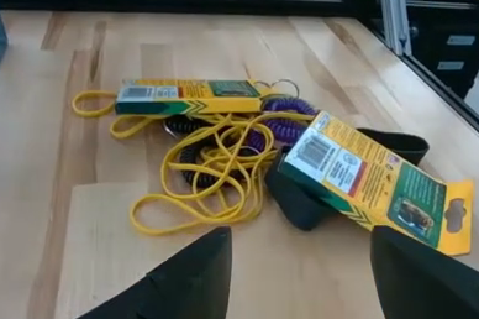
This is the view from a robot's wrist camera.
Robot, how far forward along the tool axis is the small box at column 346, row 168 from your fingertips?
The small box at column 346, row 168: 12.6 cm.

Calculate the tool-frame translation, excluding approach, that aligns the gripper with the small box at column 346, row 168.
Move 3.5 cm to the right and 2.4 cm down.

